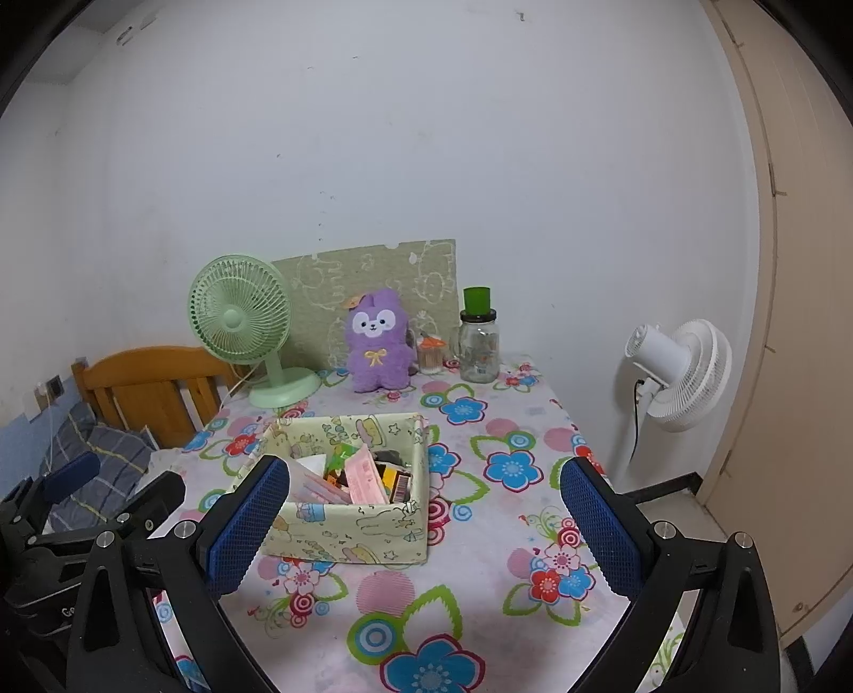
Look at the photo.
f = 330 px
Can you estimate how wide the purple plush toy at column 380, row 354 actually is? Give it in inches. About 4.6 in.
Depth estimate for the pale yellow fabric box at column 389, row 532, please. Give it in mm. About 268 mm.
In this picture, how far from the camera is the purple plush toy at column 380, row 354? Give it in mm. About 647 mm.
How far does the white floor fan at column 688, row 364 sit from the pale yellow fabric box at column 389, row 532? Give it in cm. About 72.7 cm.
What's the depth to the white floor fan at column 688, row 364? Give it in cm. About 57.7 cm.
